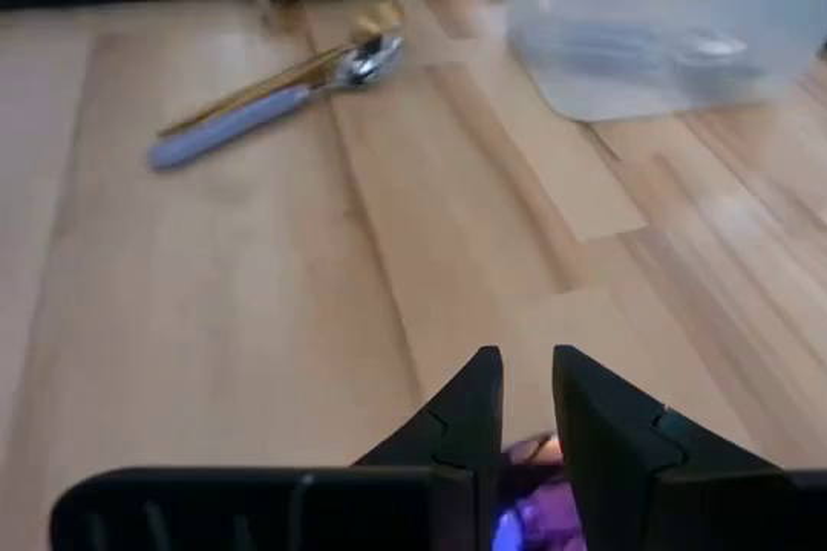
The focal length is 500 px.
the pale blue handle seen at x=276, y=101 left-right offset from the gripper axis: 5.2in to the left
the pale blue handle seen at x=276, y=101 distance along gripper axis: 8.1in
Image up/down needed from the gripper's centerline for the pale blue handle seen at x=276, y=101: up
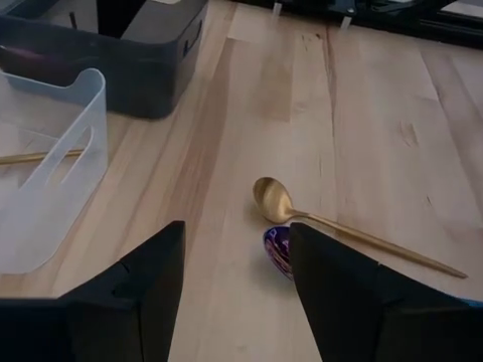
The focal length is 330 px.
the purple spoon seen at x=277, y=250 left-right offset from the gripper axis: 1.3in to the right
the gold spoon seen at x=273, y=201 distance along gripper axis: 5.5in
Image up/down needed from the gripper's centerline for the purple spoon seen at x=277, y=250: down
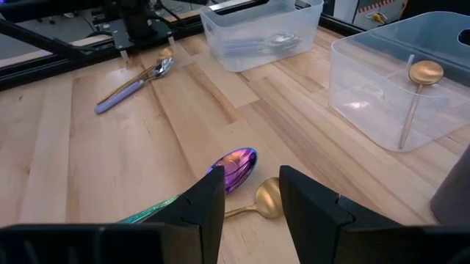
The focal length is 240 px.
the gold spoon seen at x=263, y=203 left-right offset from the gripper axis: 0.7in to the right
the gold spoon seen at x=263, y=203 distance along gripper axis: 3.5in
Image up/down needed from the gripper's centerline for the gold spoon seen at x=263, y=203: down
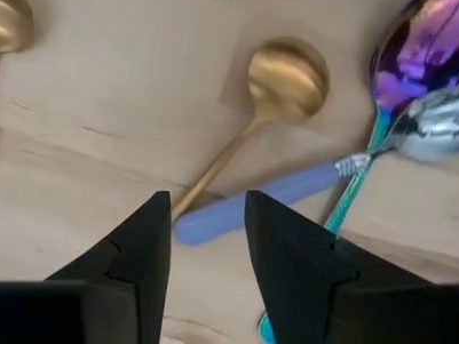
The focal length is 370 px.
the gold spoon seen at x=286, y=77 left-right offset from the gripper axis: 1.6in to the right
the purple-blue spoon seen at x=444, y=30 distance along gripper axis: 2.4in
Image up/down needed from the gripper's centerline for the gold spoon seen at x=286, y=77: up
